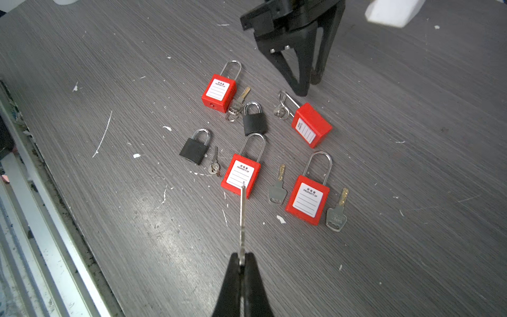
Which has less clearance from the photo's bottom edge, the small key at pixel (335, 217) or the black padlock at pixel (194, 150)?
the small key
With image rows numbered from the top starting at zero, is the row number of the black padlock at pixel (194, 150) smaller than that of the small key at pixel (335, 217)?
yes
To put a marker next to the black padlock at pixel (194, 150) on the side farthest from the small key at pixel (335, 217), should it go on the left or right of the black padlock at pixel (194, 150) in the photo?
left
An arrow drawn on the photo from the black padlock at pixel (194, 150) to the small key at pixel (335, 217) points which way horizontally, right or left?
right
